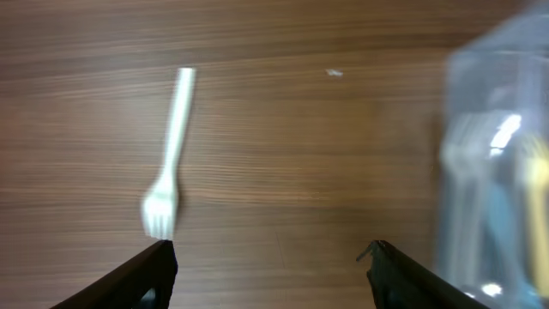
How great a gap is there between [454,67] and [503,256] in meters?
0.189

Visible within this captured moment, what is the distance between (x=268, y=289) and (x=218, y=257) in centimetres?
6.0

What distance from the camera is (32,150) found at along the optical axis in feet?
0.885

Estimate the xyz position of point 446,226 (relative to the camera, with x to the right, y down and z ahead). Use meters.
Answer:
(0.166, 0.068, 0.267)

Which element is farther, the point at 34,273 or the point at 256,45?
the point at 34,273

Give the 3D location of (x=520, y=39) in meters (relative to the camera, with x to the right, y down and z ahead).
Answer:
(0.222, -0.105, 0.250)

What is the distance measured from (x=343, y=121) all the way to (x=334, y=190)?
2.58 inches

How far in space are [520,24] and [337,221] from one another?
24.4 cm

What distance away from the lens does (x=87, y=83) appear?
0.865 ft

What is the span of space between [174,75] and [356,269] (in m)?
0.256

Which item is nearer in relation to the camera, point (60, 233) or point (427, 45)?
point (427, 45)

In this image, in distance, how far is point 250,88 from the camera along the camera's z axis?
0.261 meters

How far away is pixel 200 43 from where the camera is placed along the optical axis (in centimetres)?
25.9

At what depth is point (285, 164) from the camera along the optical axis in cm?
26.6

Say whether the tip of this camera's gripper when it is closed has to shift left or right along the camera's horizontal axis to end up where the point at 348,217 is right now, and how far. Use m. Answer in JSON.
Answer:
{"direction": "right", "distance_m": 0.072}

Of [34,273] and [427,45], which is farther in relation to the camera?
[34,273]

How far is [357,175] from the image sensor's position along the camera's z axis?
0.871ft

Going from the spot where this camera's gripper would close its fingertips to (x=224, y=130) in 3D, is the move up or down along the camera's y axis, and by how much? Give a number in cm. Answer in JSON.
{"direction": "up", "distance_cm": 5.7}

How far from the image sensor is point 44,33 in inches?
10.27

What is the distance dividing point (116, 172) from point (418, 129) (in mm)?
293

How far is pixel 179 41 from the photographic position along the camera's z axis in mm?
259

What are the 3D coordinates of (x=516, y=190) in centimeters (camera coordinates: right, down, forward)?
(23.0, 3.4, 26.2)

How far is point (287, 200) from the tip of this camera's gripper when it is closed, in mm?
174

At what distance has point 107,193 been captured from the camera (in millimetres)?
271

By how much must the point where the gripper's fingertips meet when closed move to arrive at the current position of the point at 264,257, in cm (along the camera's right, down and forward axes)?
(-1.0, 6.7, 17.8)
